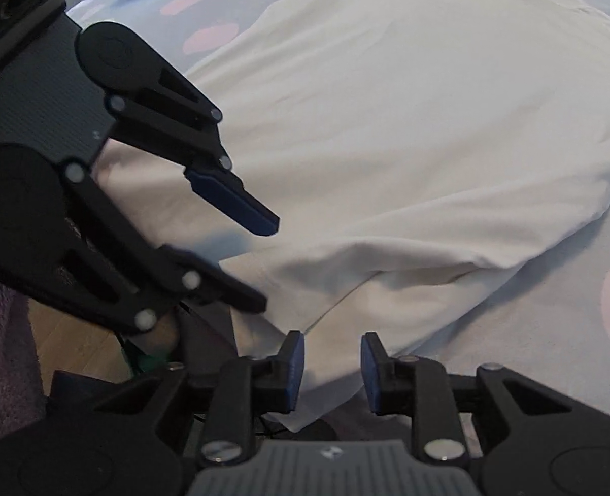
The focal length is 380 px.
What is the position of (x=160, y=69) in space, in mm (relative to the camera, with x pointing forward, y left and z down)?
(166, 74, -89)

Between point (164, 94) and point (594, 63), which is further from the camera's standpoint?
point (594, 63)

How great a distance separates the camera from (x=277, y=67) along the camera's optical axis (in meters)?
0.328

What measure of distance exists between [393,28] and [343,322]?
326mm

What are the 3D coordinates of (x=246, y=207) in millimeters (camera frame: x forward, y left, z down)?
(196, 31, -21)

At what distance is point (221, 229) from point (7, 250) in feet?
0.524

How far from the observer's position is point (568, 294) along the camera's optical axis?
0.618ft

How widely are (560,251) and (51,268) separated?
26.4 centimetres

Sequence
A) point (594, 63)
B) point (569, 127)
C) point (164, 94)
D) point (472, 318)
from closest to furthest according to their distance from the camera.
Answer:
point (164, 94)
point (472, 318)
point (569, 127)
point (594, 63)

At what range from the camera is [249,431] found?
64 mm

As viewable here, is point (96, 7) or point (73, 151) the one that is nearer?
point (73, 151)

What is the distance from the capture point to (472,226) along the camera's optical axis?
0.176 m

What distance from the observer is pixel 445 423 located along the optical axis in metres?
0.063

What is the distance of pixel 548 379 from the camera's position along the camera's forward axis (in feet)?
0.551

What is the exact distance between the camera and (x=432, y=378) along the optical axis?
0.083 metres

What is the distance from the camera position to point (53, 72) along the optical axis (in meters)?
0.113

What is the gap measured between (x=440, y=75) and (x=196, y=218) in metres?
0.235

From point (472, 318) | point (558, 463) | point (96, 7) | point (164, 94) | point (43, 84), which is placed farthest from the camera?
point (96, 7)

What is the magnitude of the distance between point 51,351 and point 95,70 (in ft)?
3.114

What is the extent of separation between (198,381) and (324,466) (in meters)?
0.047

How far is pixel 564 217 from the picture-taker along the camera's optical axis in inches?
7.25

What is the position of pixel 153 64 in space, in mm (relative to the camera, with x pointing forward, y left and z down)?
(163, 77, -90)
